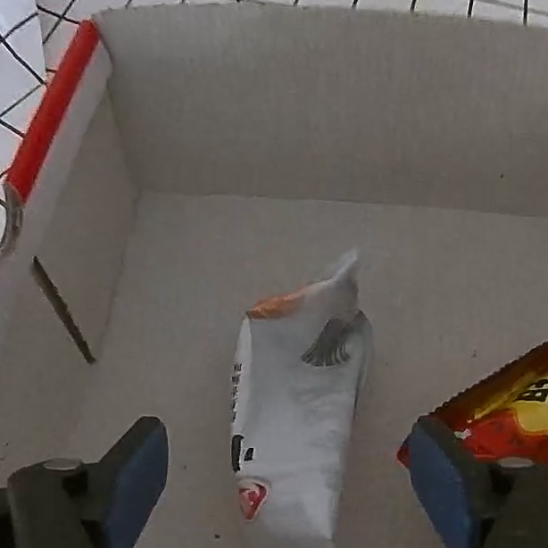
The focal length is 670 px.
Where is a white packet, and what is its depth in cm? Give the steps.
Location: (303, 347)
Endpoints: (232, 421), (348, 438)
Span in pixels = sqrt((348 - 232)**2 + (438 - 421)**2) = 117 px
True span ~ 3.9 cm
Distance = focal length * true span / span in pixels = 670 * 3.9 / 117 = 22.3 cm
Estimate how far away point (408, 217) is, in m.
0.31
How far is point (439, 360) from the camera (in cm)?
27.3
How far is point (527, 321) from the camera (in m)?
0.28
